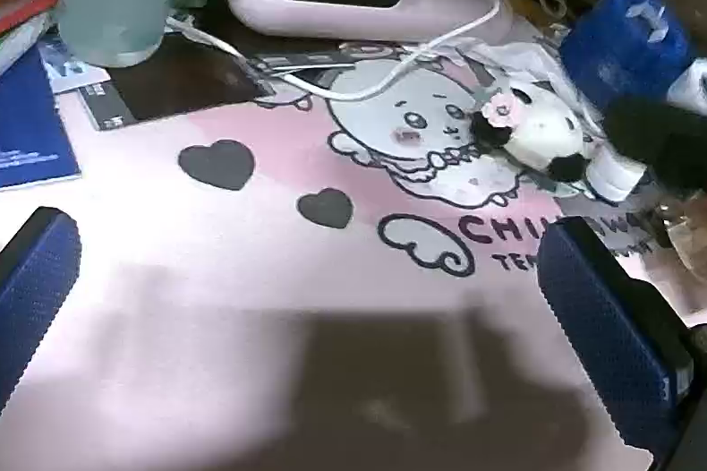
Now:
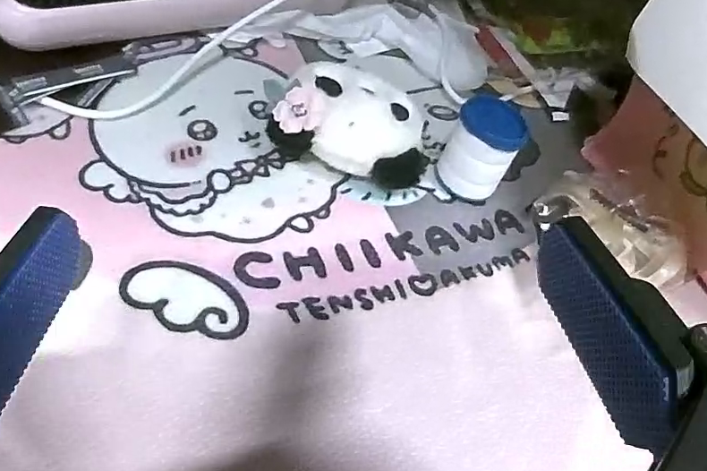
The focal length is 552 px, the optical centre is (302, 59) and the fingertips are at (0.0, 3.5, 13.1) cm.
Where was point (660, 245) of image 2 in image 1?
out of view
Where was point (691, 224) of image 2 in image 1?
out of view
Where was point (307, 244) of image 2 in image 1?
[505, 215]
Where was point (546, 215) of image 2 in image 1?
[666, 218]
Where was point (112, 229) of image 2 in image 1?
[363, 186]
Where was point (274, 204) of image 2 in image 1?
[478, 183]
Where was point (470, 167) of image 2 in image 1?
[614, 175]
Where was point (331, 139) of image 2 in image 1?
[525, 136]
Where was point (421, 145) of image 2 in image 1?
[582, 152]
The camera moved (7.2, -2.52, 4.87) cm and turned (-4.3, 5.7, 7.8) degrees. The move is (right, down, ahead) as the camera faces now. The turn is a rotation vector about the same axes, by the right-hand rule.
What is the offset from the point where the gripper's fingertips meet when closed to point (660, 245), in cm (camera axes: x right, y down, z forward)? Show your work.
Same point in image 1: out of view, so can't triangulate
Estimated depth ≈ 19.2 cm
Right of the camera ≈ 15.5 cm
Down from the camera ≈ 8.1 cm
From the fingertips = (right, down, depth) - fingertips = (15.5, 8.1, 19.2) - (0.0, 3.5, 13.1) = (15.5, 4.6, 6.1) cm
Between the fingers? no
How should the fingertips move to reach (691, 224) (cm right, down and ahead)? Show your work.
Same point in image 1: out of view, so can't triangulate
Estimated depth ≈ 20.5 cm
Right of the camera ≈ 18.4 cm
Down from the camera ≈ 7.8 cm
From the fingertips = (right, down, depth) - fingertips = (18.4, 7.8, 20.5) - (0.0, 3.5, 13.1) = (18.4, 4.3, 7.4) cm
Between the fingers? no
